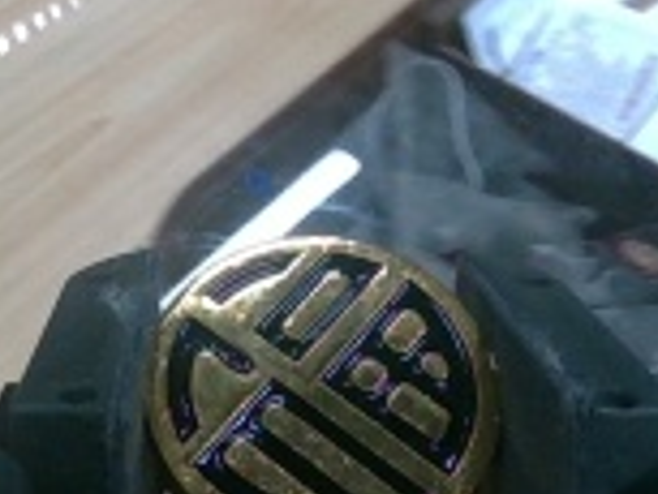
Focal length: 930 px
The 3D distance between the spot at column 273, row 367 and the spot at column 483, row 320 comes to 2.2cm.
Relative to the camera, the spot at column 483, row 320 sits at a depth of 9.7cm.
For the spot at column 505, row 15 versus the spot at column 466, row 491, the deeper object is the spot at column 505, row 15.
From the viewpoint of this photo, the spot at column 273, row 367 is 9.1cm away.
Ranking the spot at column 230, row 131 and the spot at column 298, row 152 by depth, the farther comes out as the spot at column 230, row 131.
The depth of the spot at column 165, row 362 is 9.0cm.
